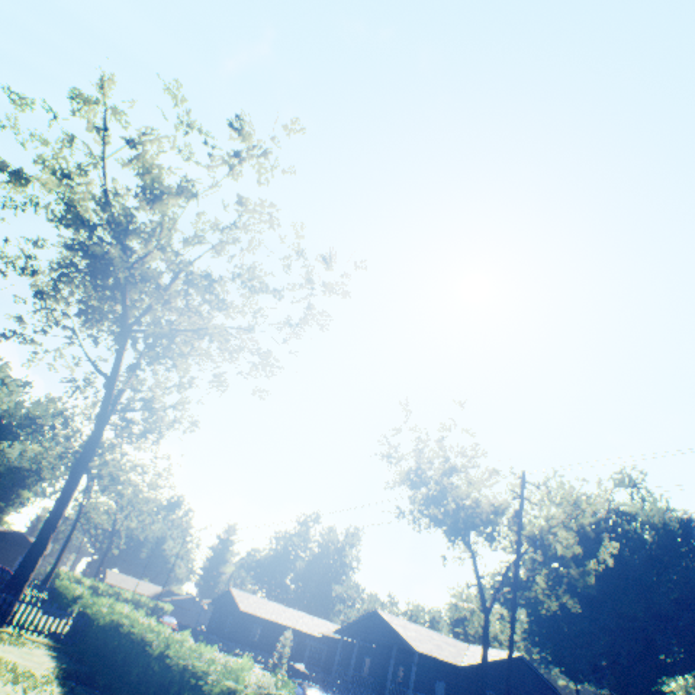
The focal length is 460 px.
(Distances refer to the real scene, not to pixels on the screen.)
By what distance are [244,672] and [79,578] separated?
270 feet

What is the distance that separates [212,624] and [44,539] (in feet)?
156

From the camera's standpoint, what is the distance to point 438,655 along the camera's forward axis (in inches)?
1259

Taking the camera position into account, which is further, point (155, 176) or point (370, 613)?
point (370, 613)

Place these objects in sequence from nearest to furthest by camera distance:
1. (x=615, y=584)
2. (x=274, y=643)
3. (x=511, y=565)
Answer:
(x=511, y=565) → (x=615, y=584) → (x=274, y=643)

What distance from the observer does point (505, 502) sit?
92.4 feet

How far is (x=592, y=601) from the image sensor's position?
4542cm

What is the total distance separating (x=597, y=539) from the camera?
1889 inches

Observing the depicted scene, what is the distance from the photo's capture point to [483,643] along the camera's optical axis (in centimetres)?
2712

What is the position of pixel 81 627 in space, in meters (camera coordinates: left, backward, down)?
(11.41, -19.08, 12.11)

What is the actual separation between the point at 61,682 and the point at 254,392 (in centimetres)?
1405

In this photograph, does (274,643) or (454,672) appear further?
(274,643)

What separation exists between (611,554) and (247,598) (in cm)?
4225

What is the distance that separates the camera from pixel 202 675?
7301mm

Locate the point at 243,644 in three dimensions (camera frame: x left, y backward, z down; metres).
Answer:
(11.99, -50.97, 34.38)

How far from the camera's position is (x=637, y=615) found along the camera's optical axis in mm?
47561

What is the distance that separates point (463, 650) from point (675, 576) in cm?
2764

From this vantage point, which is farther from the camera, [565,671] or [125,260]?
[565,671]

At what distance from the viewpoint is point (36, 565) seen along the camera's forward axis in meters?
18.4

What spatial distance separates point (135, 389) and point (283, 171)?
573 inches

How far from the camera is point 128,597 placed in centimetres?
7348

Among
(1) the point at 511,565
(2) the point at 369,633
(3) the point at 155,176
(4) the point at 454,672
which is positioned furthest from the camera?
(2) the point at 369,633

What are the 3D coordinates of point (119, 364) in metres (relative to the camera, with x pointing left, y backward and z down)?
(11.01, -22.39, 0.96)
